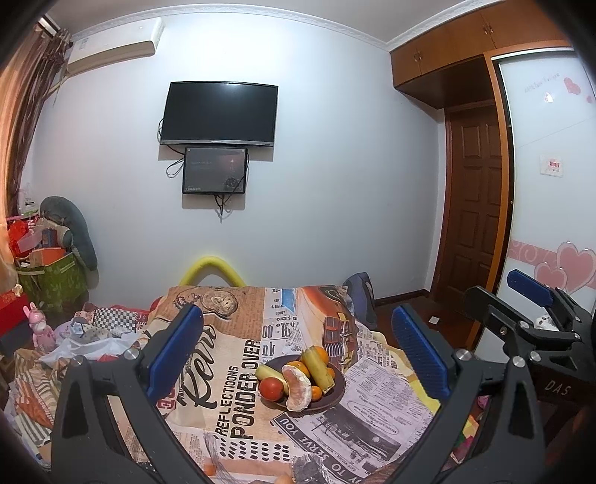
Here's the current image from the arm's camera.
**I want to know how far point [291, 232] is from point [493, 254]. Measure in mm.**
approx. 1729 millimetres

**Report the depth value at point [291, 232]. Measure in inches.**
approx. 62.8 inches

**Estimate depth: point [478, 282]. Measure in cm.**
approx. 156.9 centimetres

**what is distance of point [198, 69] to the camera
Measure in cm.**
approx. 113.5 centimetres

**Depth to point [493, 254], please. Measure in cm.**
approx. 143.0 centimetres

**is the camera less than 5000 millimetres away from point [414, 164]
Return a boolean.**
true

